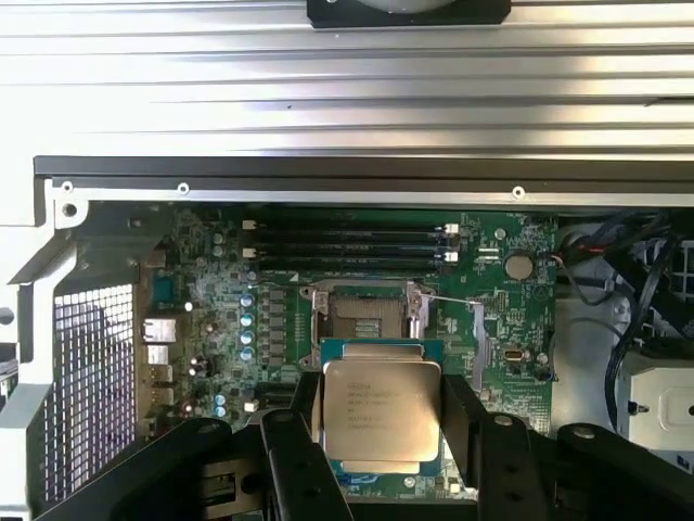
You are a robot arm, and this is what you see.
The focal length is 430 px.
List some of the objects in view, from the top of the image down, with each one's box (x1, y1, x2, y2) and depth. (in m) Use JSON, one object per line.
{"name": "green computer motherboard", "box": [151, 206, 556, 498], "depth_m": 0.331}
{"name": "black plastic part", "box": [258, 256, 445, 274], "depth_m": 0.327}
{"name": "black cable", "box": [557, 272, 638, 309], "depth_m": 0.329}
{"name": "metal CPU socket", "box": [299, 279, 435, 369], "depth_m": 0.328}
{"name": "metal CPU socket", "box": [323, 345, 441, 473], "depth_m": 0.141}

